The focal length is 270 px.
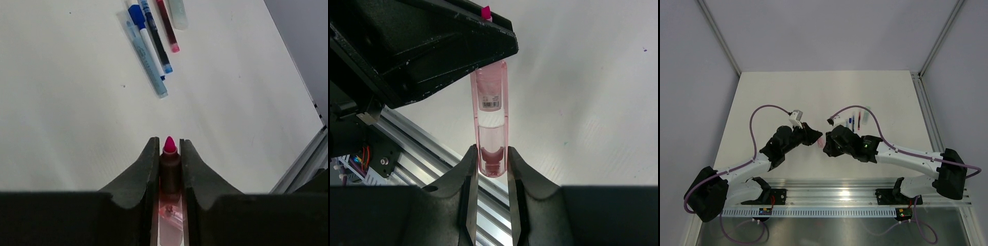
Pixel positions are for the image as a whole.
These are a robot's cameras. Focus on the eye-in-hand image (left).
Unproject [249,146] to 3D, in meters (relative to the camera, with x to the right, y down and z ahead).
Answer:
(0.135, 0.037, 0.426)

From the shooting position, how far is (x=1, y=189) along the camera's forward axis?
21.8 centimetres

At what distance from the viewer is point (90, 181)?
0.857 ft

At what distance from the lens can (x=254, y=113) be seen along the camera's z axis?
461 mm

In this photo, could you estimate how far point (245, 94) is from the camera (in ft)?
1.509

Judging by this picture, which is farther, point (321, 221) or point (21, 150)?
point (21, 150)

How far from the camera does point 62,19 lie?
28.8 centimetres

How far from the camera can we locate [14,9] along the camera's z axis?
0.854 feet

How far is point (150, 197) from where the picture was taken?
0.080 meters

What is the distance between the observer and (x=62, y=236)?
3.2cm

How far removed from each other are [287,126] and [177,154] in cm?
45.8

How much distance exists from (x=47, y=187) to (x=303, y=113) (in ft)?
1.765

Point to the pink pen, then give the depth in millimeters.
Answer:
(170, 171), 123 millimeters

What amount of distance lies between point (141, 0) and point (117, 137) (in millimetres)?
191

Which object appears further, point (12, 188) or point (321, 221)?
point (12, 188)

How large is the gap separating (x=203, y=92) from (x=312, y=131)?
336 millimetres

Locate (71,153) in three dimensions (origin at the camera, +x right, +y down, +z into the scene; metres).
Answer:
(-0.086, 0.028, 0.258)

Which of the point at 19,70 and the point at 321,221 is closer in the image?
the point at 321,221
